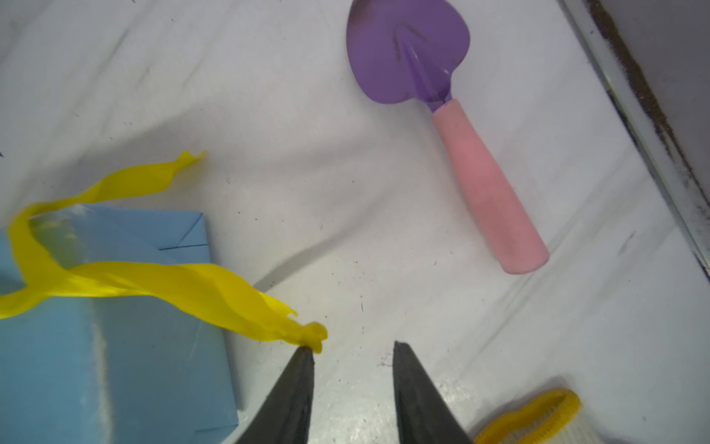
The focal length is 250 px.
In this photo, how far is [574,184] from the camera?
0.527 ft

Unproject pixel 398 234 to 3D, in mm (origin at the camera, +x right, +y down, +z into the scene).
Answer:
(32, 11, 170)

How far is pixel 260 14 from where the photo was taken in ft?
0.625

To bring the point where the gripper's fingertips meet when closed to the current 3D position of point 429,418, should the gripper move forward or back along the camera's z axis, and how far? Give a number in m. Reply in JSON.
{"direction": "back", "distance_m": 0.034}

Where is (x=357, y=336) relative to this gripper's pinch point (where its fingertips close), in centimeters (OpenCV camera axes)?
(0.4, 2.5, 7.3)

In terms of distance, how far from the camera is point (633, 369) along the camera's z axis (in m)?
0.150

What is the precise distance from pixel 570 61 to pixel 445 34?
0.093m

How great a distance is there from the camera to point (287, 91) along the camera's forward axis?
184 millimetres

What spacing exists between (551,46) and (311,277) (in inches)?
8.65

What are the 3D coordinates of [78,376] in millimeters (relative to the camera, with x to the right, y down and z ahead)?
(-110, 60, 100)

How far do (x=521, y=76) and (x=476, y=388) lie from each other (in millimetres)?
194

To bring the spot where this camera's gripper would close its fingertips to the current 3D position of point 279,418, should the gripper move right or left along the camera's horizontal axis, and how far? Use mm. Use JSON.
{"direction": "left", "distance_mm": 18}

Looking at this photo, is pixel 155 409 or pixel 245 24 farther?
pixel 245 24

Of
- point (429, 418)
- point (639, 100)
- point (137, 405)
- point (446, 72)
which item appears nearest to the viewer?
point (429, 418)

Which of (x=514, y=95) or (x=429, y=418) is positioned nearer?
(x=429, y=418)

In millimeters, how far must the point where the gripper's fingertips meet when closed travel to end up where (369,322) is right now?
75

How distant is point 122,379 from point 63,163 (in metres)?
0.192

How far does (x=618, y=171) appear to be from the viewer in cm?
15.9

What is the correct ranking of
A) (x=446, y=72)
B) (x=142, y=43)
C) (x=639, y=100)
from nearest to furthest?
(x=446, y=72), (x=639, y=100), (x=142, y=43)

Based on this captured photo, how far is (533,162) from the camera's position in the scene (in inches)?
6.45

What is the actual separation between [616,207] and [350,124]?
178 millimetres

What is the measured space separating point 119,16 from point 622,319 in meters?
0.418

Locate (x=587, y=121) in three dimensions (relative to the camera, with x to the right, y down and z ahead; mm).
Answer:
(155, -58, 163)

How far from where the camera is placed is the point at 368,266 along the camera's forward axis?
0.170m

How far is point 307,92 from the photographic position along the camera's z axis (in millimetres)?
183

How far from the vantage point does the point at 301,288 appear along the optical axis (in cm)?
17.4
